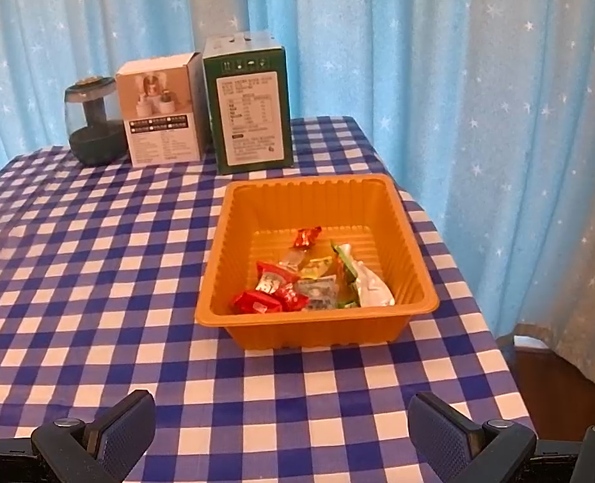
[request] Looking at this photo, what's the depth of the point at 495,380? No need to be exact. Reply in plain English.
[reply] The point at 495,380 lies at roughly 41 cm from the camera.
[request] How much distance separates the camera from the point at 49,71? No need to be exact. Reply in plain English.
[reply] The camera is separated from the point at 49,71 by 111 cm.
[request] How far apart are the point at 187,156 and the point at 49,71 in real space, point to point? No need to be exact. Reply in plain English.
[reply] The vector from the point at 187,156 to the point at 49,71 has a length of 60 cm.
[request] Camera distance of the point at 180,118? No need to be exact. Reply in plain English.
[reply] The depth of the point at 180,118 is 82 cm.
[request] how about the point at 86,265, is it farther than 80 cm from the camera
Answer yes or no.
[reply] no
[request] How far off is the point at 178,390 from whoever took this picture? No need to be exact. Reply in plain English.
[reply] The estimated depth of the point at 178,390 from the camera is 42 cm.
